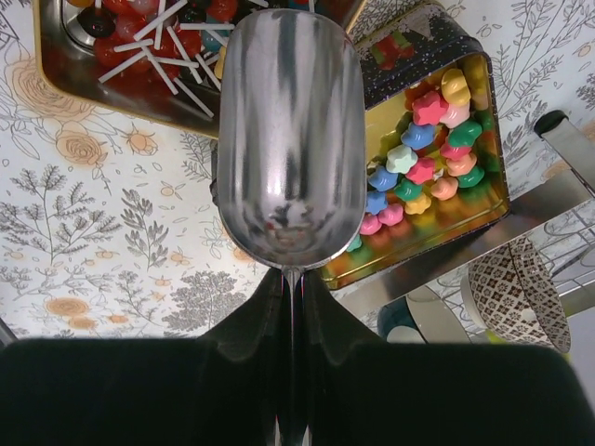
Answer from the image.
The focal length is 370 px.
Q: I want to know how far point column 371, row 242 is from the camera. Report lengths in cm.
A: Approximately 32.6 cm.
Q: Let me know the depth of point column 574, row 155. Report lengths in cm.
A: Approximately 27.0 cm.
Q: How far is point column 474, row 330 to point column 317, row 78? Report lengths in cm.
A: Approximately 51.5 cm.
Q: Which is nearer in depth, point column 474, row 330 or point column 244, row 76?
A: Point column 244, row 76.
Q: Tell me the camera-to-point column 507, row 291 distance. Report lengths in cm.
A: Approximately 29.5 cm.
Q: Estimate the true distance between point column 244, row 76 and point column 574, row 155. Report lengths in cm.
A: Approximately 26.3 cm.
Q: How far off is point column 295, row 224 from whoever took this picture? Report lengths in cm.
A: Approximately 13.0 cm.
